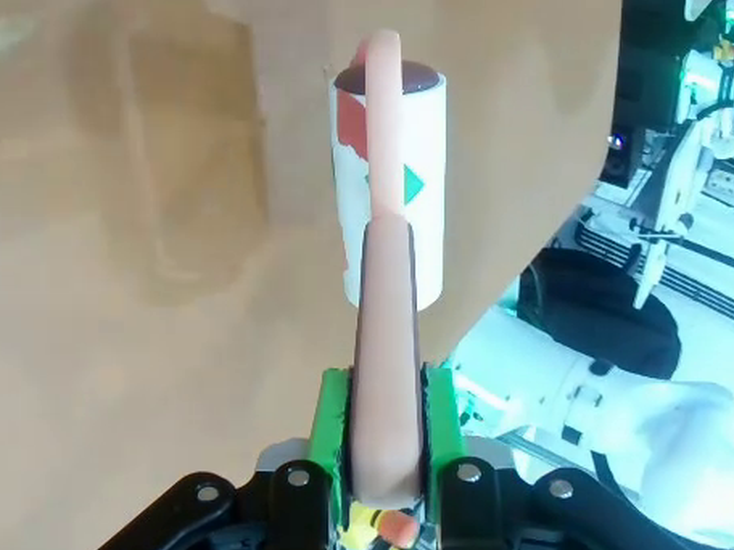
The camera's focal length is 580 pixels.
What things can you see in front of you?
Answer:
I can see a lint roller with a pinkish handle in my green and black gripper, a brown tabletop, and white and black equipment in the background.
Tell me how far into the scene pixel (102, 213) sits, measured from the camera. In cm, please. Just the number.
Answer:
20.7
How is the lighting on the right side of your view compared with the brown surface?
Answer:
Brighter, with a bluish-green tint.
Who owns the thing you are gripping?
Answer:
I can't tell from a photo.
